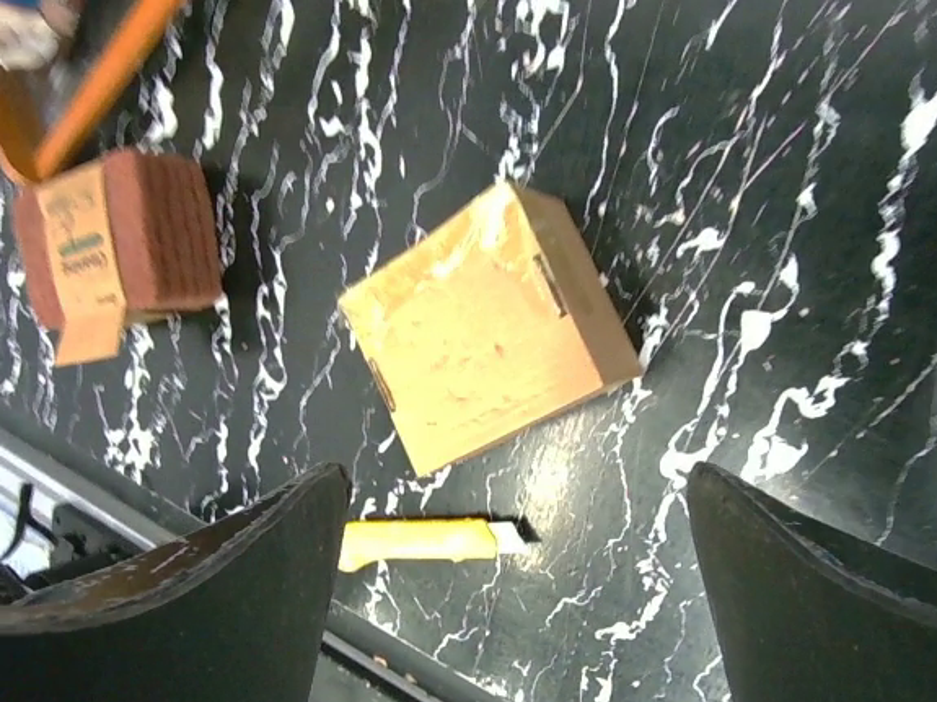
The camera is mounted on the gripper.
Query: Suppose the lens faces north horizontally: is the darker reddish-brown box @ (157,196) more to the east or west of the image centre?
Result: West.
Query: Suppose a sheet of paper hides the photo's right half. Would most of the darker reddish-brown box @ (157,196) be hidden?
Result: No.
